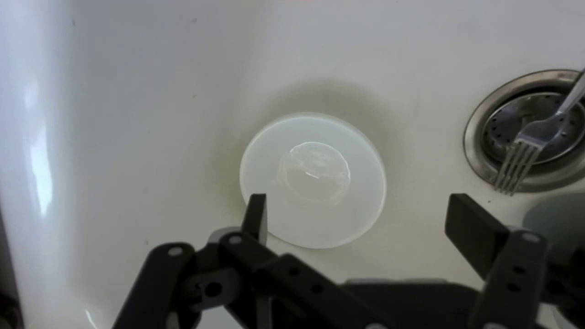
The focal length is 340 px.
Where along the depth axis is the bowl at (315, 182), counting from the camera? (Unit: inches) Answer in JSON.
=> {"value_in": 13.0}
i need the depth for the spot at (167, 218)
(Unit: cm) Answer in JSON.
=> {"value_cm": 41.0}
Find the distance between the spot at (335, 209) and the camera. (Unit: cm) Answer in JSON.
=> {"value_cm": 33.3}
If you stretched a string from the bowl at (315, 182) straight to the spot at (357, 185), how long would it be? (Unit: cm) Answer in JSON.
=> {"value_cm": 4.1}
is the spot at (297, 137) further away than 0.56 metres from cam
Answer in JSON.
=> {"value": false}
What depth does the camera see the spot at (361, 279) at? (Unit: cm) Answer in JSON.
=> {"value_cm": 38.7}
